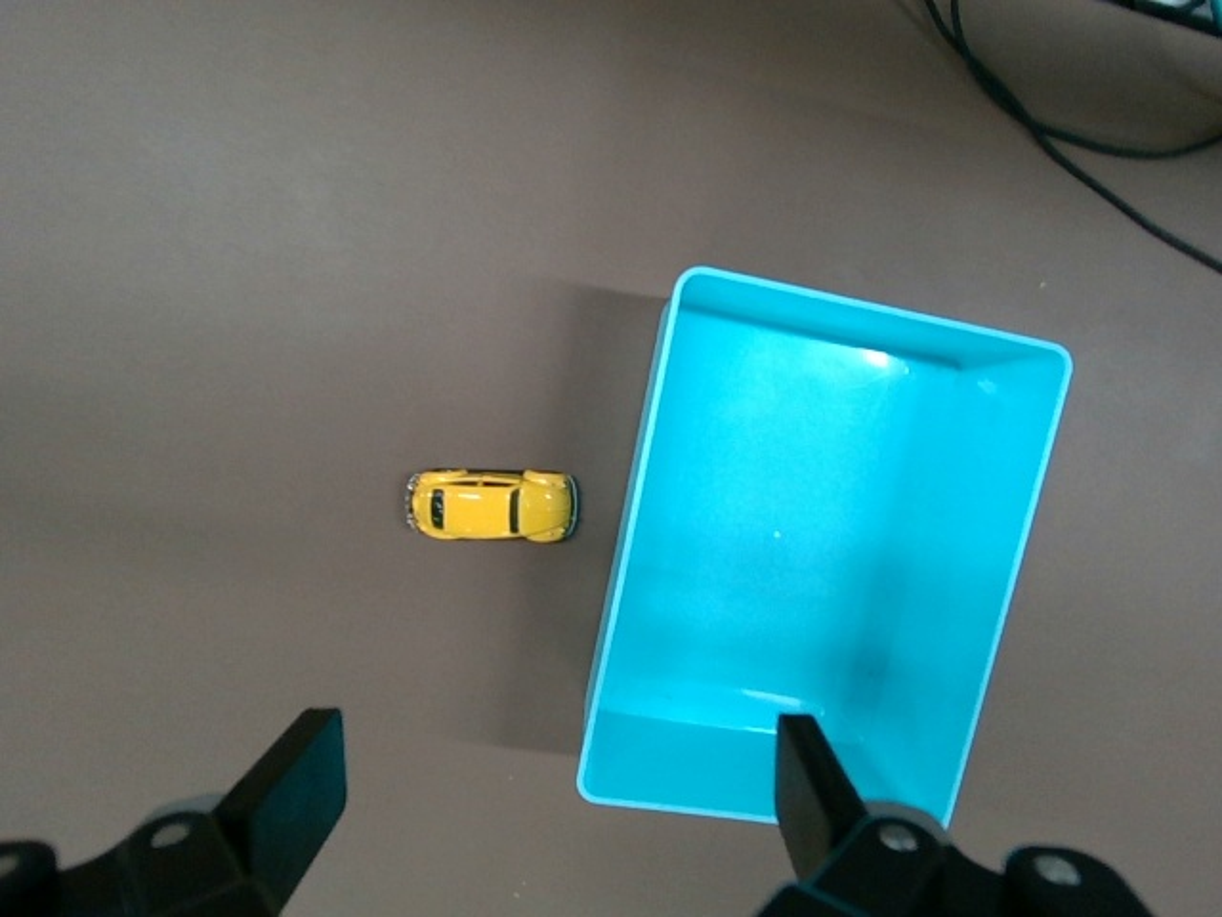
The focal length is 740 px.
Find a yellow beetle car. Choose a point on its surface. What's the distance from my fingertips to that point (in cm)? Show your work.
Where the fingertips would meet: pixel (567, 730), depth ≈ 16.4 cm
Yellow beetle car: pixel (451, 505), depth ≈ 47.3 cm
Forward = object depth − fingertip depth = 47.3 − 16.4 = 30.9 cm
Right of the fingertips ≈ -9.4 cm
Down from the fingertips ≈ -3.2 cm
Total distance = √(forward² + right² + down²) = √(30.9² + (-9.4)² + (-3.2)²) = 32.5 cm
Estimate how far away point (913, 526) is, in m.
0.53
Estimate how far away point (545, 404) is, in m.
0.51
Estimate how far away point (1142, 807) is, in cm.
59.2
